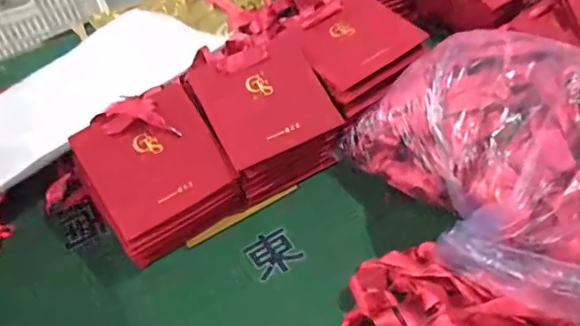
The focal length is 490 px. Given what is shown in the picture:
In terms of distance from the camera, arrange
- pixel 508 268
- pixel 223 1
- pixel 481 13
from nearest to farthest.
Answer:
pixel 508 268, pixel 481 13, pixel 223 1

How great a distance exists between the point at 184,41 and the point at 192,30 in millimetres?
25

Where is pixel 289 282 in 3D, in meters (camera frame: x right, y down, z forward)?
(-0.001, 0.147, 0.608)

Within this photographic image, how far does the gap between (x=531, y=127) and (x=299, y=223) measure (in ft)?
1.004

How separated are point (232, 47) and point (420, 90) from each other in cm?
25.6

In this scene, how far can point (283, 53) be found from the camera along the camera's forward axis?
615 millimetres

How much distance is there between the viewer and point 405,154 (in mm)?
545

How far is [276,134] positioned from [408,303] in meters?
0.231

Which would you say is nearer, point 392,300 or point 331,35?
point 392,300

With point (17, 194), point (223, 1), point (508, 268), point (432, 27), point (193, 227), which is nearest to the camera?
point (508, 268)

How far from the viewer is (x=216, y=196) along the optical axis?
1.829 ft

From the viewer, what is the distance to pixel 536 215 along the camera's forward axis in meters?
0.397

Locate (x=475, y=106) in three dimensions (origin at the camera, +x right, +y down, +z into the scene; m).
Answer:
(0.169, -0.051, 0.450)

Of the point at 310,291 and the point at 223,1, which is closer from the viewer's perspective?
the point at 310,291

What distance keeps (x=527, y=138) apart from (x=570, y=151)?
0.111 feet

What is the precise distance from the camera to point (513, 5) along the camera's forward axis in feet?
2.705

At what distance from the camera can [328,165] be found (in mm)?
612

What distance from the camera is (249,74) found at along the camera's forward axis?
0.593m

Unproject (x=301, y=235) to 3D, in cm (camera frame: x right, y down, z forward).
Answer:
(1.5, 9.2, 62.8)

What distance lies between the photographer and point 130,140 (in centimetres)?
55.2

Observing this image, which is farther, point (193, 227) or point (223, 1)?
point (223, 1)

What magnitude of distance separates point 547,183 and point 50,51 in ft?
2.654

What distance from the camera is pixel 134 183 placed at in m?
0.545
